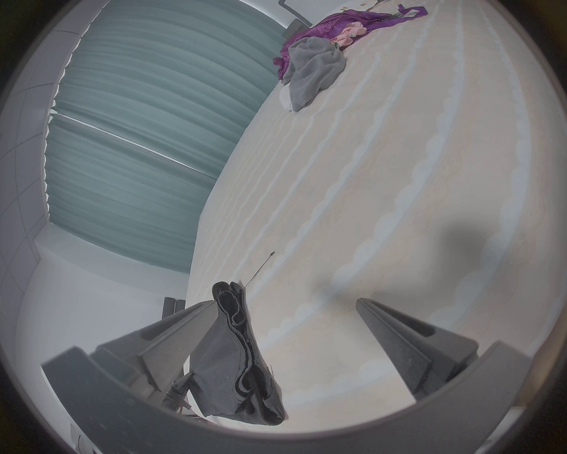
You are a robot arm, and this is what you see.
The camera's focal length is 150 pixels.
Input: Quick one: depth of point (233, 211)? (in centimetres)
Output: 45.9 centimetres
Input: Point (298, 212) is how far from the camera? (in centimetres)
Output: 20.4 centimetres
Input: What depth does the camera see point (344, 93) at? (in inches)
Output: 8.1 inches
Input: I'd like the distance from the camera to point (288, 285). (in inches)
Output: 6.9 inches
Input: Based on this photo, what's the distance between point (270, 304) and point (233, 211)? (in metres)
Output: 0.341 metres
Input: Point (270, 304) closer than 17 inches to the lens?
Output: yep
